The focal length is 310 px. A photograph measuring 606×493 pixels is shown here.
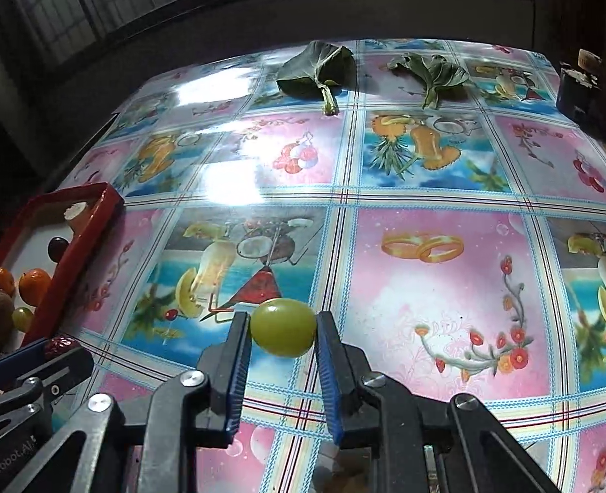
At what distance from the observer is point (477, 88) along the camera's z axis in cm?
29.8

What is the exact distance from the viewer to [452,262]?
0.17m

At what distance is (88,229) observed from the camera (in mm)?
220

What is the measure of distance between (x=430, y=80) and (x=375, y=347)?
295 millimetres

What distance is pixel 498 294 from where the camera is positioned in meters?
0.15

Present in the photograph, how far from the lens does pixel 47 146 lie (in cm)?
132.8

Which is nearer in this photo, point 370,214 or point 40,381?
point 40,381

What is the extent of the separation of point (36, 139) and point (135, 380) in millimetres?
1954

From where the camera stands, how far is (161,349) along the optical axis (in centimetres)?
16.7

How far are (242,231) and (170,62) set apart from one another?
4.271 ft

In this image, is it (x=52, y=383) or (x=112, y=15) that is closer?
(x=52, y=383)

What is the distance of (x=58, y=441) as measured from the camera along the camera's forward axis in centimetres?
4.3

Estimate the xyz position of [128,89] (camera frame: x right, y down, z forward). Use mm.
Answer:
(-842, -775, 1190)

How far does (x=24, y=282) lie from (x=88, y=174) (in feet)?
0.72

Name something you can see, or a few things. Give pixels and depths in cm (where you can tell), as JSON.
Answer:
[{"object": "green grape", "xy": [282, 327], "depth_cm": 10.7}, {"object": "small dark jar", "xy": [577, 87]}, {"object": "tray", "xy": [83, 240], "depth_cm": 21.5}]

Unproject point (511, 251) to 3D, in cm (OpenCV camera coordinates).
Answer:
(13.3, 0.3, 16.3)

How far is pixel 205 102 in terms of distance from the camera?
0.39m
